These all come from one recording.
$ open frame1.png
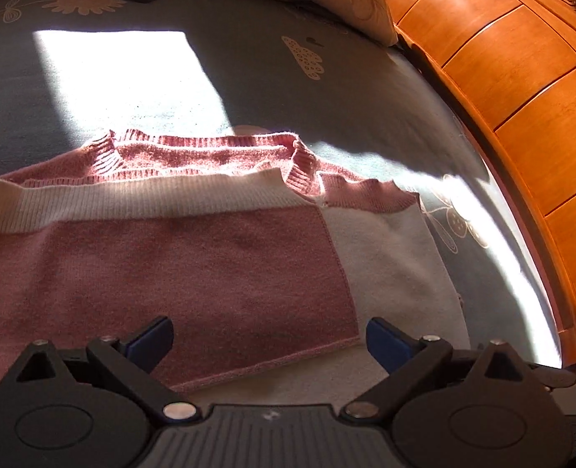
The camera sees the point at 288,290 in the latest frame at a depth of 21.9 cm.
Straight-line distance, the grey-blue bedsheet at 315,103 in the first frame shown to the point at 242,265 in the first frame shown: 28.7 cm.
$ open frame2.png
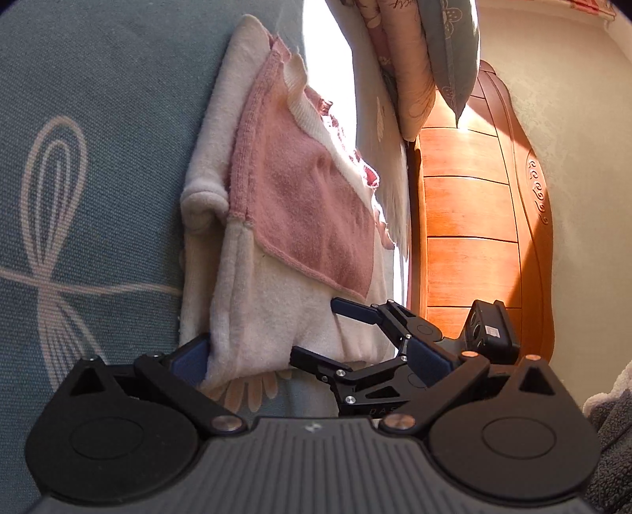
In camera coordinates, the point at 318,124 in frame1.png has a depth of 37.9 cm.
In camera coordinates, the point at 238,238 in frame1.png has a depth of 22.2 cm.
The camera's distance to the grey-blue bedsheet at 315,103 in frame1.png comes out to 40.4 cm.
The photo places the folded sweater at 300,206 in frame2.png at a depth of 22.7 cm.
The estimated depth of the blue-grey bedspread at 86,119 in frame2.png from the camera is 8.0 cm.
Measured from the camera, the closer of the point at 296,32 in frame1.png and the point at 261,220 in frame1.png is the point at 261,220 in frame1.png.
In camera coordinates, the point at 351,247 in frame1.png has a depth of 26.7 cm.
